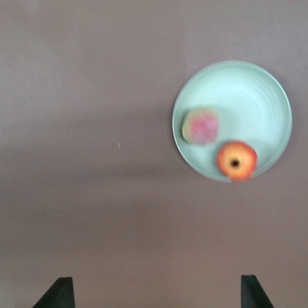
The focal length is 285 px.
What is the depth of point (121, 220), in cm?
66.9
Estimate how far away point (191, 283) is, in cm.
70.2
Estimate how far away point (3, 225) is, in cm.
71.3
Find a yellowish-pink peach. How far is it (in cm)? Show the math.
Pixel: (201, 126)
Edges: (182, 126), (218, 126)
Apparent size = 218 − 182 = 36 px
Physical size ≈ 7.1 cm
Depth = focal length × physical size ÷ apparent size = 285 × 7.1 ÷ 36 = 56.2 cm
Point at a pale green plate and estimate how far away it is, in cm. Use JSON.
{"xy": [255, 95], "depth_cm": 54.5}
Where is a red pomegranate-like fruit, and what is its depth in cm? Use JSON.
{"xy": [236, 160], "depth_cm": 55.2}
